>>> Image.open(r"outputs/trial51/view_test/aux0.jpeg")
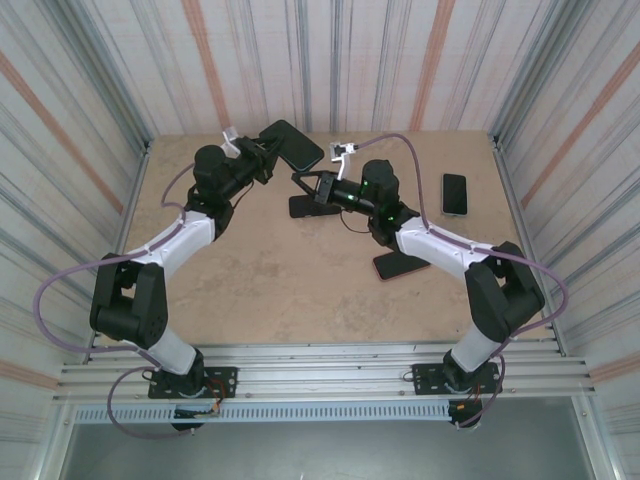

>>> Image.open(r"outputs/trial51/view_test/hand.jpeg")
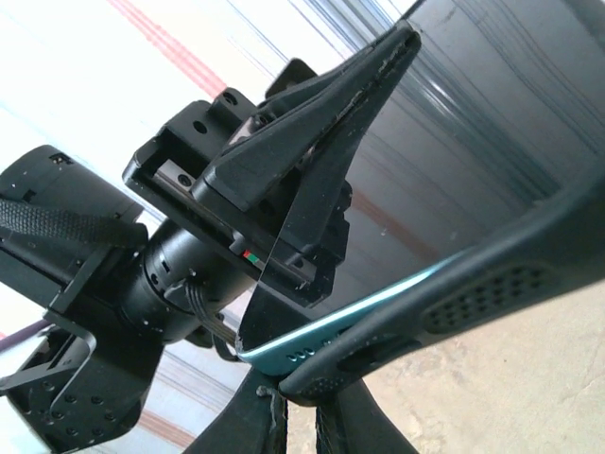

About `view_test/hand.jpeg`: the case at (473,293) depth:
5 centimeters
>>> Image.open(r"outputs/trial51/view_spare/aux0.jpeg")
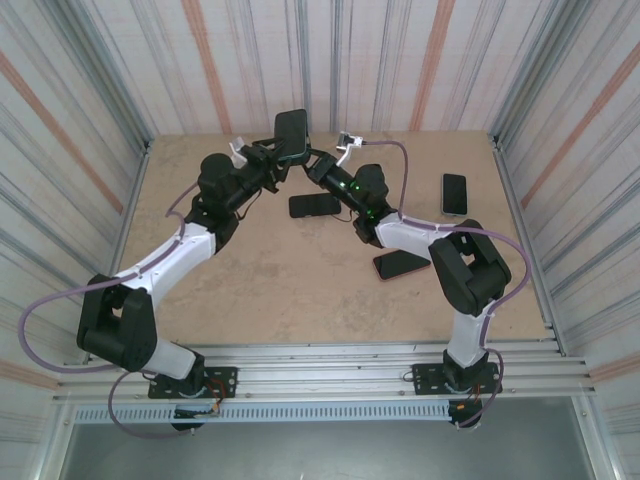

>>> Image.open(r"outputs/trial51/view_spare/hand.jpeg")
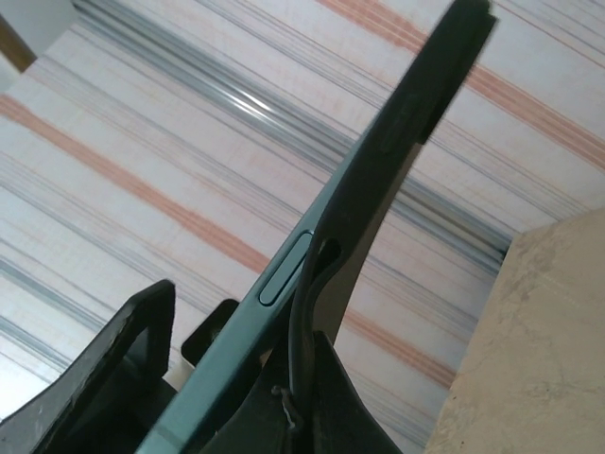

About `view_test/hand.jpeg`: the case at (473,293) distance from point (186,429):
76 centimeters
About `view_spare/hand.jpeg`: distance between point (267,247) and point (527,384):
43 centimeters
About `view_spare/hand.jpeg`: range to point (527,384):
44 centimeters
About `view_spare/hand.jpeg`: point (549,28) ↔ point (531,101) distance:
9 centimeters
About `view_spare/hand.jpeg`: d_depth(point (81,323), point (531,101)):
18 centimeters
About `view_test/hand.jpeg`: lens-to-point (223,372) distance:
68 centimeters
